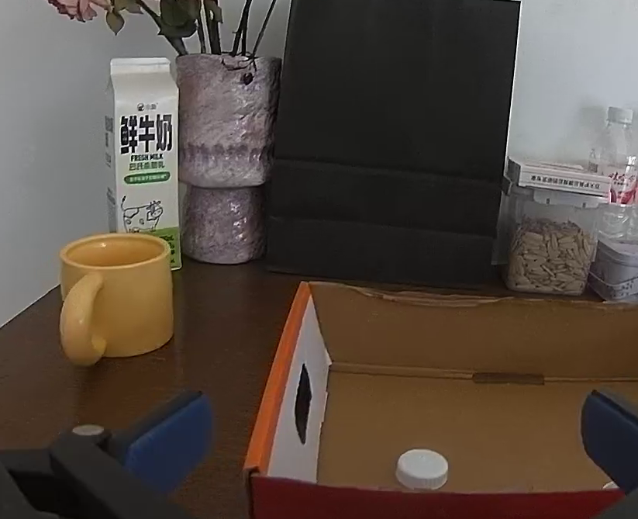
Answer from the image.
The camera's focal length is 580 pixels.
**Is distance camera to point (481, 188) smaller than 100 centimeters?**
yes

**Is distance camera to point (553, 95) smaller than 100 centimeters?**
yes

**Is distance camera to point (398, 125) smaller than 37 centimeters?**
no

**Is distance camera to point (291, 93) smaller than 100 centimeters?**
yes

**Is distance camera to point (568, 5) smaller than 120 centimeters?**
yes

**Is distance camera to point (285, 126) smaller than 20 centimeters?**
no

